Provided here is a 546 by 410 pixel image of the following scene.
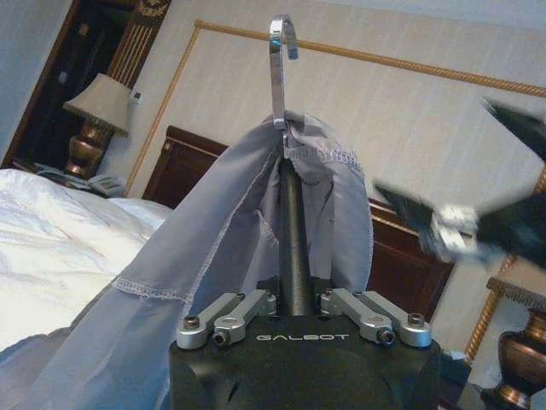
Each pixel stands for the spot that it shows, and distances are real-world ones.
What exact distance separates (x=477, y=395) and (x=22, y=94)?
397.0cm

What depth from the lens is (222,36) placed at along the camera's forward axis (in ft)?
7.813

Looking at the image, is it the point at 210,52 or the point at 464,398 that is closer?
the point at 464,398

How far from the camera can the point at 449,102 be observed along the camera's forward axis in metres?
1.757

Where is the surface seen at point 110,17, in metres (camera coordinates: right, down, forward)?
(-1.521, -1.780, 3.092)

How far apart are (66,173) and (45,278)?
188.0 centimetres

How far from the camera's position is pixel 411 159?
1.778 metres

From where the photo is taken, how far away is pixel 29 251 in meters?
0.813

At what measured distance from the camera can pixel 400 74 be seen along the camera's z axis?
1.876m

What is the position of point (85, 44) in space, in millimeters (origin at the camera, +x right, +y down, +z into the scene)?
(-1799, -1569, 3179)

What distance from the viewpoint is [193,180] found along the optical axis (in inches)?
86.40

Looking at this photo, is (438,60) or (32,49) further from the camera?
(32,49)

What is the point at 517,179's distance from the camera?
158.5 cm

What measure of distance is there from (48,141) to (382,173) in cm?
305.6

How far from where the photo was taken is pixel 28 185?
4.359ft

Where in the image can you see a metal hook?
(281, 68)

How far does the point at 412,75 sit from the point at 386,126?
1.047 feet

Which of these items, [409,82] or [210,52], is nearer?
[409,82]
